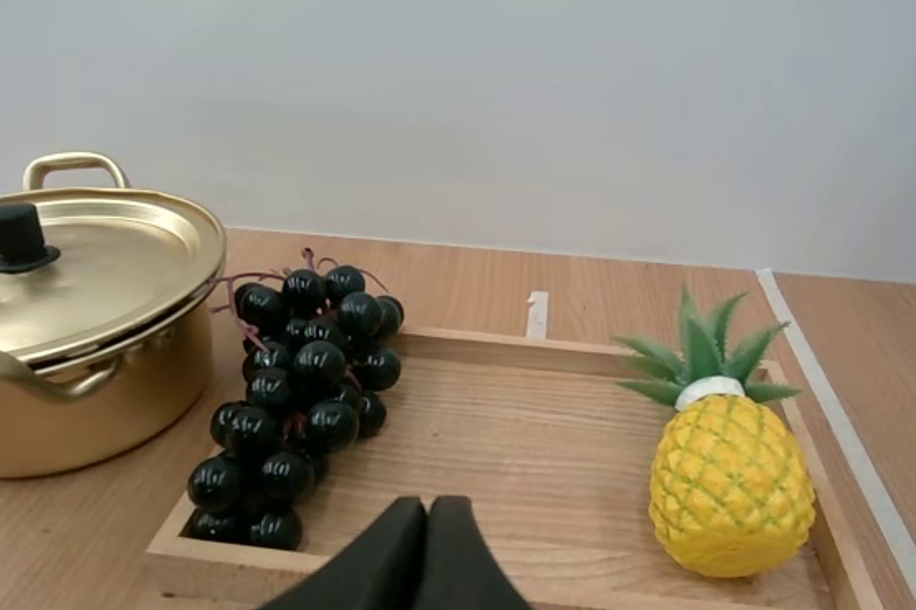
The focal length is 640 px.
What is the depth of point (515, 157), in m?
0.45
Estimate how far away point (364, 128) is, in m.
0.45
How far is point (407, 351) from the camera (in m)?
0.35
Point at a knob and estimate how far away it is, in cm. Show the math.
Position in the image: (12, 228)
Opposite edges: (8, 203), (26, 270)
Size in pixels = √((26 - 8)² + (270 - 203)²) = 69 px
True size ≈ 2.9 cm
Distance = focal length × true size / size in pixels = 640 × 2.9 / 69 = 26.9 cm
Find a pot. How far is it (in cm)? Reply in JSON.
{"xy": [90, 278], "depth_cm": 28.2}
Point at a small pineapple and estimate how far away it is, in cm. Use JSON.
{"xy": [733, 496], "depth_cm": 21.6}
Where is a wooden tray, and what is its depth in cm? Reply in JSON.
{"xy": [520, 425], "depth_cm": 31.6}
